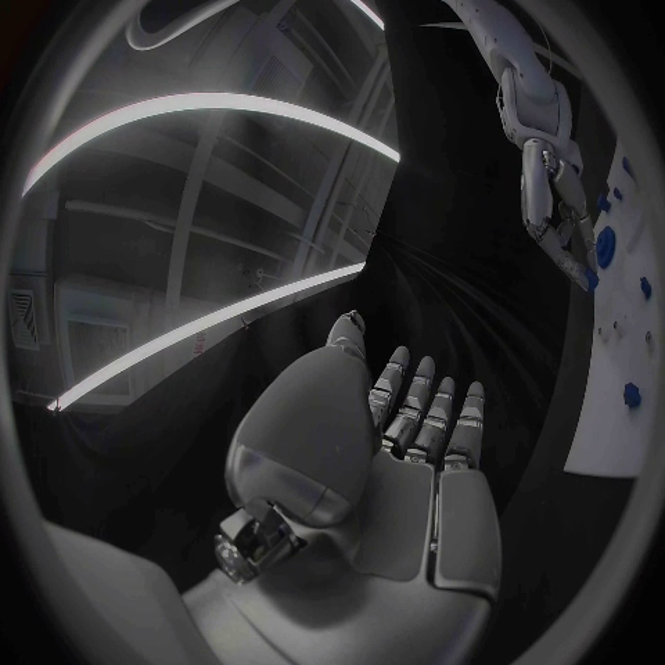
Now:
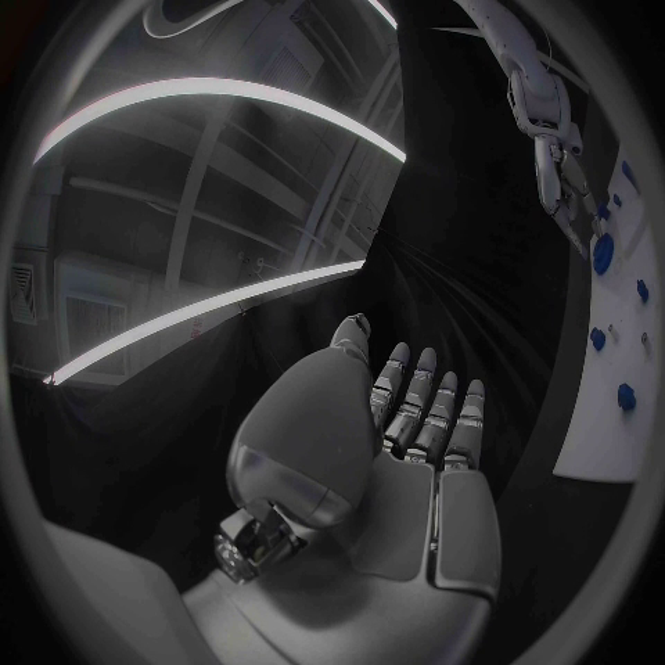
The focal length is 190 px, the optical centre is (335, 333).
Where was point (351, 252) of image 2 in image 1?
[350, 256]
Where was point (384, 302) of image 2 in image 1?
[386, 305]
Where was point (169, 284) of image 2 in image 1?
[170, 301]
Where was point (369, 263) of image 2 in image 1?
[369, 266]
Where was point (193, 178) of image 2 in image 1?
[189, 193]
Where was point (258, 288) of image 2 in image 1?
[259, 300]
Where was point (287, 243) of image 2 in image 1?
[285, 251]
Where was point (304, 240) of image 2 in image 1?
[302, 247]
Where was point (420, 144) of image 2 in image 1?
[414, 145]
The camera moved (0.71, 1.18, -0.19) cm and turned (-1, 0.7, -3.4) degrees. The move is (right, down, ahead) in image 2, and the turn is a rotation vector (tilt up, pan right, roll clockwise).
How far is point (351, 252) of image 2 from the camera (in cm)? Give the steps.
In image 1: (350, 256)
Lens distortion: too large to triangulate
Depth by eye: about 391.9 cm
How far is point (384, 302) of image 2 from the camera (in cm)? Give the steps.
In image 1: (386, 305)
Lens distortion: small
Without the rotation = (386, 305) rotated by (1, -0.7, 3.4) degrees = (385, 305)
Parallax in y = 305 - 302 = 3 px, too small to triangulate
Depth by eye: about 111.1 cm
